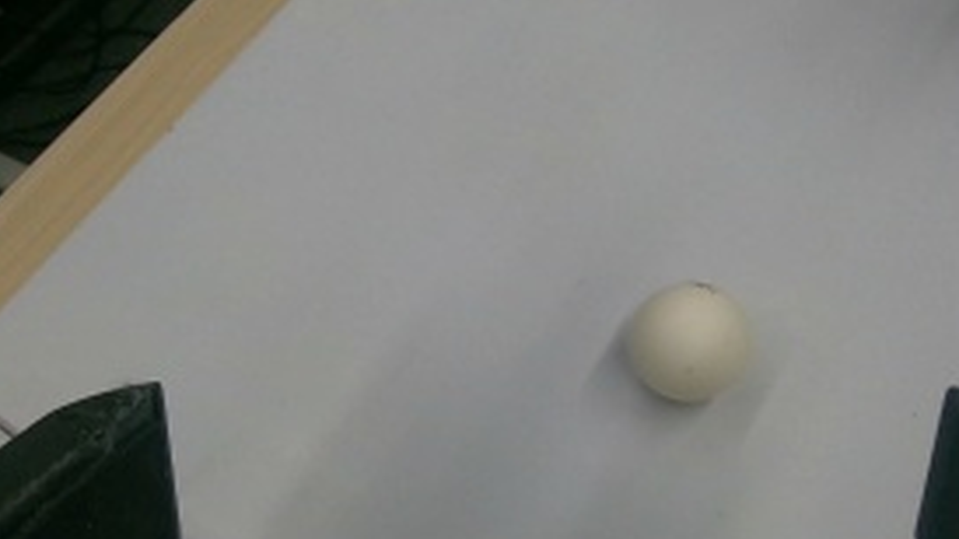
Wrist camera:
<question>Measured side to side, is the white ball at pixel (x=687, y=344) larger than 2 cm? Reply YES or NO.</question>
<answer>YES.</answer>
<question>Estimate the distance between the camera and the white ball at pixel (x=687, y=344). Measure in centimetres. Digits only.</question>
<answer>24.3</answer>
